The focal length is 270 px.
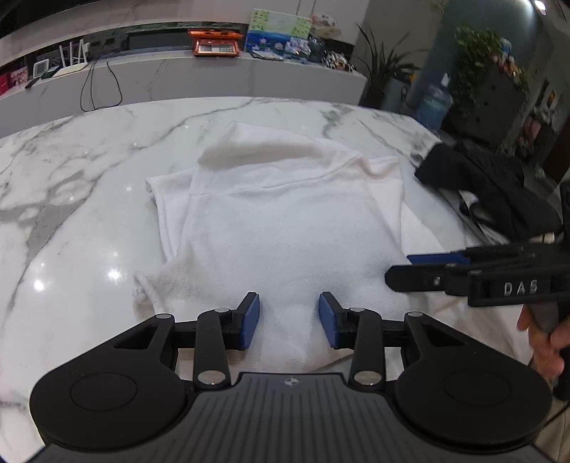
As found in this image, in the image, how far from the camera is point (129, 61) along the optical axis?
3.045ft

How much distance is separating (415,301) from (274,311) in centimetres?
10.4

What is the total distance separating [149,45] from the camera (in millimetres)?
1069

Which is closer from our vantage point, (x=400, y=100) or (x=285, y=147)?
(x=285, y=147)

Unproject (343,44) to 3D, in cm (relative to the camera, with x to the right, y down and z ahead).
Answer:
(35.7, -131.0, 144.0)

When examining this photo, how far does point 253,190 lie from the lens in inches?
7.75

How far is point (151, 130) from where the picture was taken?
30.0 cm

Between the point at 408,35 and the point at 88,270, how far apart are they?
2311 millimetres

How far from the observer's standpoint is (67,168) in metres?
0.221

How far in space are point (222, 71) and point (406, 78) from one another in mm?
1312

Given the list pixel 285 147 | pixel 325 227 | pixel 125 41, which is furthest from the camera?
pixel 125 41

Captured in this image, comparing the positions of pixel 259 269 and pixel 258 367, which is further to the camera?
pixel 259 269

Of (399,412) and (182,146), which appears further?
(182,146)

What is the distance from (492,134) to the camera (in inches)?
87.75

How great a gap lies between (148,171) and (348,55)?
1830mm

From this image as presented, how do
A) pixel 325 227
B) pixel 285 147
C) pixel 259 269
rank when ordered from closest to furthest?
1. pixel 259 269
2. pixel 325 227
3. pixel 285 147

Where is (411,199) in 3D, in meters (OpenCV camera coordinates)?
(0.156, -0.048, 0.317)

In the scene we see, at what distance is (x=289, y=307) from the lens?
15.1 centimetres

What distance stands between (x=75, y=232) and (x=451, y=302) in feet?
1.104

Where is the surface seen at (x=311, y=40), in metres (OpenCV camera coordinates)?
(0.125, -1.215, 1.312)

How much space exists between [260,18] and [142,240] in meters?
1.586

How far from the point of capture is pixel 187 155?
0.904 ft

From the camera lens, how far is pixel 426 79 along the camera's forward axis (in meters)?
1.810
